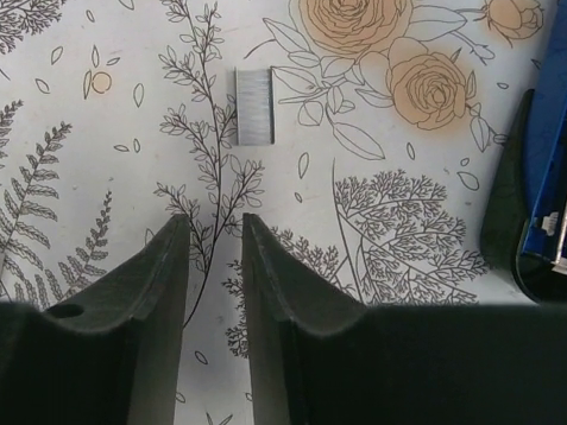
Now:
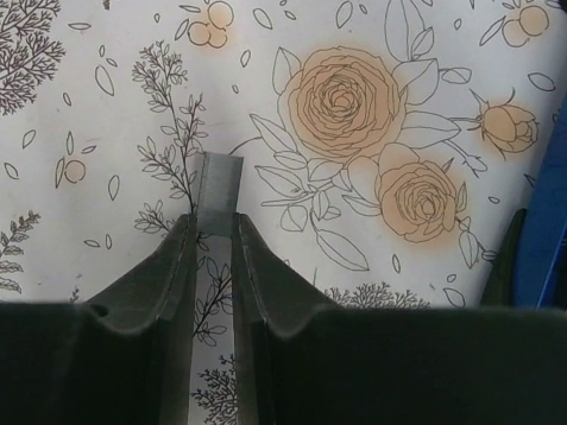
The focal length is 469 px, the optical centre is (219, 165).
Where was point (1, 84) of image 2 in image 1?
[28, 6]
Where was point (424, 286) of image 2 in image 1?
[439, 171]
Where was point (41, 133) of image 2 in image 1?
[67, 49]
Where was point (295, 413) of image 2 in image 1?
on the gripper
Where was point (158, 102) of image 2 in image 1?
[176, 13]
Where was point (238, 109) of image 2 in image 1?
[251, 15]
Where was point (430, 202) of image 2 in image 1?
[441, 91]
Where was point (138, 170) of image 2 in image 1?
[160, 77]
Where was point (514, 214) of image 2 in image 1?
[522, 97]
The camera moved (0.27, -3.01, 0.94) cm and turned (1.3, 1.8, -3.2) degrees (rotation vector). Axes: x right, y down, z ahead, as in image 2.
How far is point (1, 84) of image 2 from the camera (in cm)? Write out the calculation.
Same point in image 1: (28, 6)
Lens distortion: small
Corrected for the turn = (28, 6) rotated by (-1.3, -1.8, 3.2) degrees = (21, 5)
Shift in y = 5 - 84 = -79 px
Pixels from centre = 5 - 165 = -160 px
Depth = (focal length * move down - pixels from centre * move ahead) / shift = (469 * (-3.01) - (-160) * 0.94) / (-79) = (-1411.69 - (-150.4)) / (-79) = -1261.29 / (-79) = 16.0 cm
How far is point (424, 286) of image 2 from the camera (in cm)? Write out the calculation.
Same point in image 1: (439, 171)
Lens distortion: small
Corrected for the turn = (439, 171) rotated by (-1.3, -1.8, 3.2) degrees = (421, 193)
Shift in y = 193 - 286 = -93 px
Pixels from centre = 193 - 165 = 28 px
Depth = (focal length * move down - pixels from centre * move ahead) / shift = (469 * (-3.01) - 28 * 0.94) / (-93) = (-1411.69 - 26.32) / (-93) = -1438.01 / (-93) = 15.5 cm
